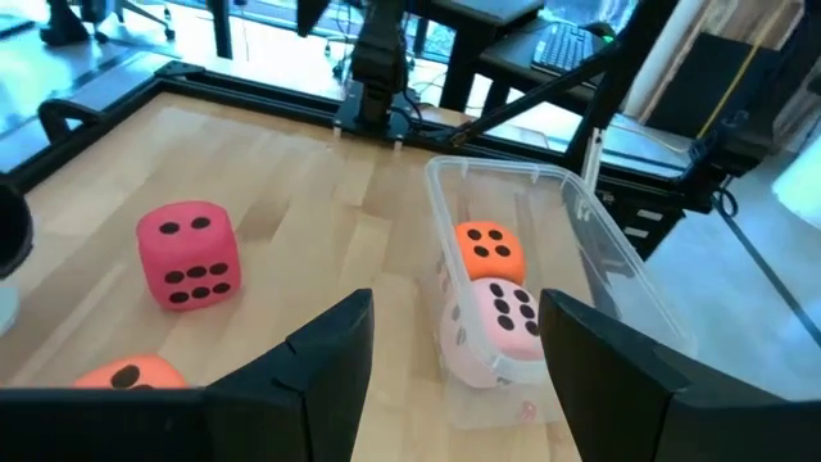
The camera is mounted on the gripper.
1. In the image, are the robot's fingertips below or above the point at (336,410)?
above
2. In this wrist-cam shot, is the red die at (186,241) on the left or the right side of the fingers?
left
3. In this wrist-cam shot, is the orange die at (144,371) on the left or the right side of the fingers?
left
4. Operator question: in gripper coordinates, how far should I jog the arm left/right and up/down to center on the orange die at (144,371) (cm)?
left 20.9 cm, down 14.1 cm
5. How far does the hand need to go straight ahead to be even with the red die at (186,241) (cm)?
roughly 27.2 cm
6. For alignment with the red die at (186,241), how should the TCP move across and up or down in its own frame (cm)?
left 22.9 cm, down 8.4 cm
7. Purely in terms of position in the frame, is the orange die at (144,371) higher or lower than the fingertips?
lower
